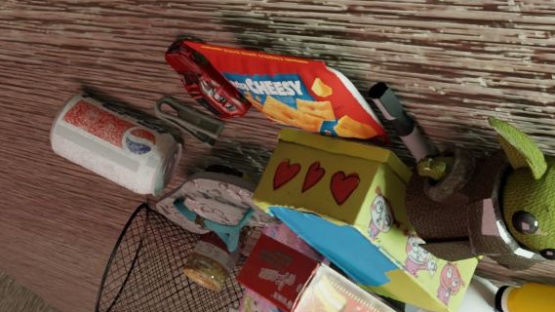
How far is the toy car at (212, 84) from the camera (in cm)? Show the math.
Endpoints: (174, 41), (233, 118)
True span ~ 8.7 cm
Span in the image = sqrt((233 - 174)**2 + (118 - 41)**2) = 97 px
Focal length ~ 900 px
Distance = focal length * true span / span in the image = 900 * 8.7 / 97 = 80.7 cm
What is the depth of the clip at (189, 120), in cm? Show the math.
Endpoints: (155, 103), (220, 134)
True span ~ 7.5 cm
Span in the image = sqrt((220 - 155)**2 + (134 - 103)**2) = 72 px
Distance = focal length * true span / span in the image = 900 * 7.5 / 72 = 93.8 cm
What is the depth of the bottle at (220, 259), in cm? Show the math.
Endpoints: (242, 231), (207, 289)
True span ~ 8.6 cm
Span in the image = sqrt((242 - 207)**2 + (289 - 231)**2) = 68 px
Distance = focal length * true span / span in the image = 900 * 8.6 / 68 = 113.8 cm
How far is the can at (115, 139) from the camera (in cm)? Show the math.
Endpoints: (55, 117), (174, 171)
True span ~ 15.0 cm
Span in the image = sqrt((174 - 55)**2 + (171 - 117)**2) = 131 px
Distance = focal length * true span / span in the image = 900 * 15.0 / 131 = 103.1 cm
